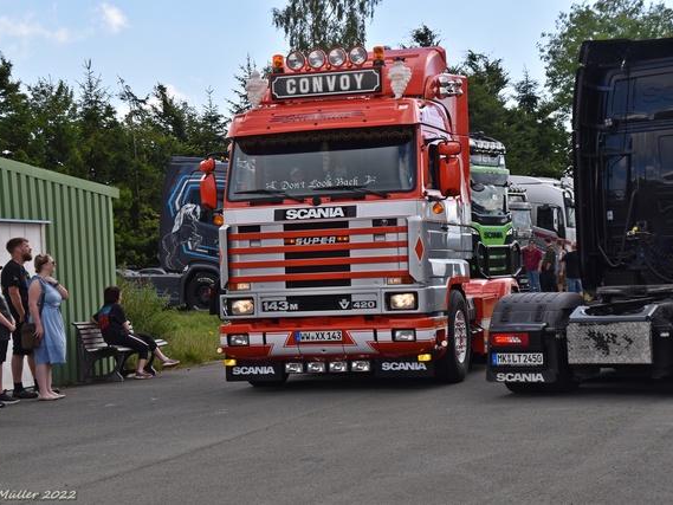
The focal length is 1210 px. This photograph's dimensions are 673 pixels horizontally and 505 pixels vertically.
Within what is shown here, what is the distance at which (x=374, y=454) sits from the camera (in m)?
9.35

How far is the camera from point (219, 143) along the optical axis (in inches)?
2259

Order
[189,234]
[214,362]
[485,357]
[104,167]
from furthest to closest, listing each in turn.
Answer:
[104,167]
[189,234]
[214,362]
[485,357]

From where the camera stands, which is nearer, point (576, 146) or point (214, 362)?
point (576, 146)

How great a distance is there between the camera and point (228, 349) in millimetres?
14291

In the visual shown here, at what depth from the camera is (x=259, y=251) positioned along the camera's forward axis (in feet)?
46.2

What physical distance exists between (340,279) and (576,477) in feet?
20.0

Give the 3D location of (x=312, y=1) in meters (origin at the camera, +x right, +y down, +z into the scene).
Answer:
(-1.01, -10.67, 51.59)

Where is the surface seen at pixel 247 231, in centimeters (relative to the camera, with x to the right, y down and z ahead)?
(-103, -25, 1408)

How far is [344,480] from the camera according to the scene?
8.27 metres

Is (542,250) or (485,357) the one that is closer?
(485,357)

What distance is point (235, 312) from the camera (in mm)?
14230

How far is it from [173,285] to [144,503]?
77.9ft

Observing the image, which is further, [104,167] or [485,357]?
[104,167]

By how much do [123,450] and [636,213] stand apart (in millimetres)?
6569

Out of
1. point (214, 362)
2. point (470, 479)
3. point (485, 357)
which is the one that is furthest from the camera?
point (214, 362)

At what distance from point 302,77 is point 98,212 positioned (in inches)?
218

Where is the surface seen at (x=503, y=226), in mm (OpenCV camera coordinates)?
(3188, -497, 23209)

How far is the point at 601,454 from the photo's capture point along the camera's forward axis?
8.94 meters

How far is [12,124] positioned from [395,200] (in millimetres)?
31790

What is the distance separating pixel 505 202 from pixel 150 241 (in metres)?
21.7

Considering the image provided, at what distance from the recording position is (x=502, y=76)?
6905cm

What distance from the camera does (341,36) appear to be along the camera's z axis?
51.5 m
